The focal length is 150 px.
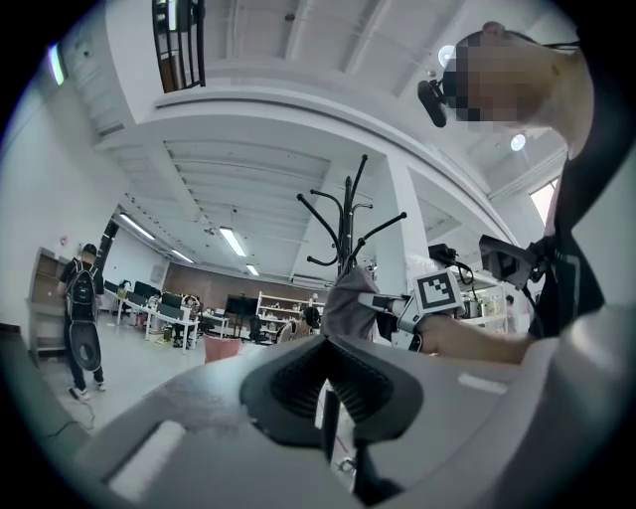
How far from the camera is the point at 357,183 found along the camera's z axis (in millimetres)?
502

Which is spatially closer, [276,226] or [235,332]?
[276,226]

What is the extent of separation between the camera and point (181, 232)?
2.79 meters

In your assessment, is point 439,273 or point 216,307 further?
point 216,307

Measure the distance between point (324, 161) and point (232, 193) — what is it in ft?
4.41

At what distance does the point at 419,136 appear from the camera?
2.42 meters

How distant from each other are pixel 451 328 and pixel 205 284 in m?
5.09

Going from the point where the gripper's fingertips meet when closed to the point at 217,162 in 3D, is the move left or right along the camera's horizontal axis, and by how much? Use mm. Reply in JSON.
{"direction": "left", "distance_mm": 1184}

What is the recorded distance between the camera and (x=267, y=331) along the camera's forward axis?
414.2 centimetres

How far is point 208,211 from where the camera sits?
2183 millimetres

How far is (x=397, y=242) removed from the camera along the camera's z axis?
30.17 inches

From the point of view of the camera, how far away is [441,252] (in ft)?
2.79

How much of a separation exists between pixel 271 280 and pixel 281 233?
7.178ft

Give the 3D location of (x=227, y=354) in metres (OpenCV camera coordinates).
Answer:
(-1.539, 1.616, 1.975)

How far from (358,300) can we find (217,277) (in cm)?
480.6

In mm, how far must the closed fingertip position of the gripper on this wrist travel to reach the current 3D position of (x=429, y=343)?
203

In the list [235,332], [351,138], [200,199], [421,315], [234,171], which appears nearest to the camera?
[421,315]

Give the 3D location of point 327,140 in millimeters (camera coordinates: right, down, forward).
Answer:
(50, -843, 931)

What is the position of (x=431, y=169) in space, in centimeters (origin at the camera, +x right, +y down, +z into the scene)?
(111.5, -87.5, 117.8)

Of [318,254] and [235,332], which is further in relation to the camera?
[235,332]

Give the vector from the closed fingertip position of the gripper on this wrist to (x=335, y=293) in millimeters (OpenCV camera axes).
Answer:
(27, 34, 233)

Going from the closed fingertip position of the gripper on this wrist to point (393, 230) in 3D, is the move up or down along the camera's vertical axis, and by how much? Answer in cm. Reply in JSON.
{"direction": "up", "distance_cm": 20.5}

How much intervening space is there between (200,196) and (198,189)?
6.25 inches

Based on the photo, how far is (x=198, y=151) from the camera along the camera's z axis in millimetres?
1177

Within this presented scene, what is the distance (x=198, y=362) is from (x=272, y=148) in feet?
12.50

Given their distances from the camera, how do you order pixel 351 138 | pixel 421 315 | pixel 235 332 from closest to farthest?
pixel 421 315 < pixel 351 138 < pixel 235 332

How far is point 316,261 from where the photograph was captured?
0.52 metres
